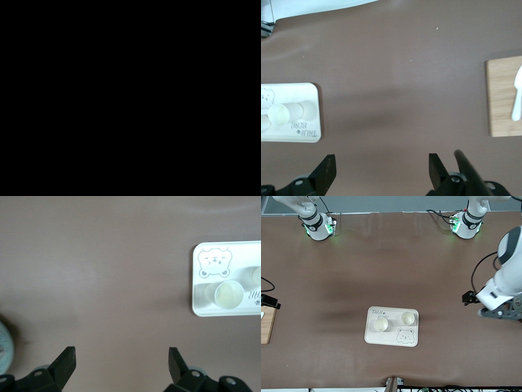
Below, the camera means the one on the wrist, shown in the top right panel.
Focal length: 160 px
I'd like to know the width of the cup at (279, 114).
=> The breadth of the cup at (279, 114) is about 6.2 centimetres.
In three-dimensional space, how far apart are the cup at (279, 114) and the tray at (310, 139)?
=> The cup at (279, 114) and the tray at (310, 139) sit about 14.0 centimetres from each other.
